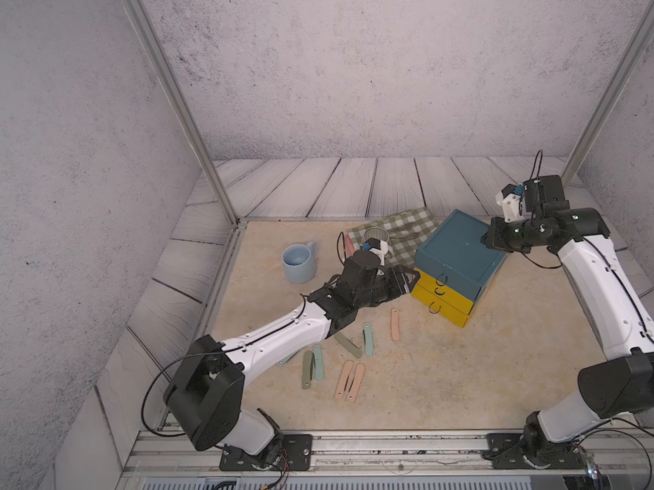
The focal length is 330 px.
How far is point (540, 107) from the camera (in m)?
0.953
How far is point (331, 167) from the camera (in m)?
1.108
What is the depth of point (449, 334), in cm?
94.0
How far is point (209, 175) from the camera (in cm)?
108.0
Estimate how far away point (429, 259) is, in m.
0.831
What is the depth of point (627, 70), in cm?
84.4
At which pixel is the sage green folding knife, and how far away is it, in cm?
(308, 356), 89.2 cm
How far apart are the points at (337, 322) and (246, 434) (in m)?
0.241
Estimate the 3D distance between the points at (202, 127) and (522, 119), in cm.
96.1
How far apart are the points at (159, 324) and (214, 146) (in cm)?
55.4
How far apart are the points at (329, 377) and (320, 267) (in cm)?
36.5
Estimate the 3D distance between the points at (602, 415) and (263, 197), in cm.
110.7
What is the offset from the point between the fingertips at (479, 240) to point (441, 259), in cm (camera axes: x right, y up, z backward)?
-8.6, -4.9, -3.6
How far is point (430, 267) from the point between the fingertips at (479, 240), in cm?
13.5
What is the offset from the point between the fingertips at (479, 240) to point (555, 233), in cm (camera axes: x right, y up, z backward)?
4.0, 0.9, 25.6
